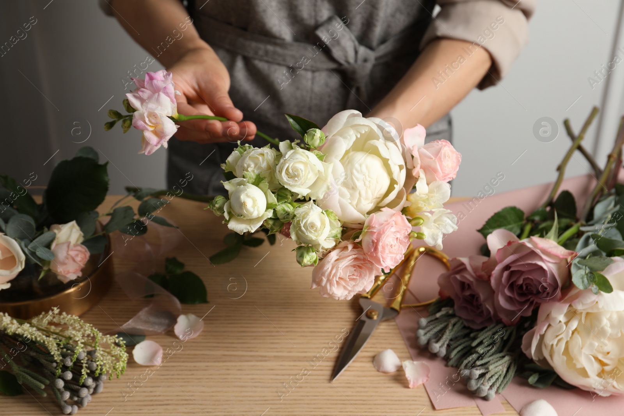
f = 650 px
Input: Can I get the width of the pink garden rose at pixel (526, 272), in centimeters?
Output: 8.6cm
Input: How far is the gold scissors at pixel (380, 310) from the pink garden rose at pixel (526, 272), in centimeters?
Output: 15.9cm
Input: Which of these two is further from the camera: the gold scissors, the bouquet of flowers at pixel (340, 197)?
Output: the gold scissors
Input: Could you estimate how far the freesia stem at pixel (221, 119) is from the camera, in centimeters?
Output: 64.6cm
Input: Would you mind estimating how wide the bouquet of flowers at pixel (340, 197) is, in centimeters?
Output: 19.8cm
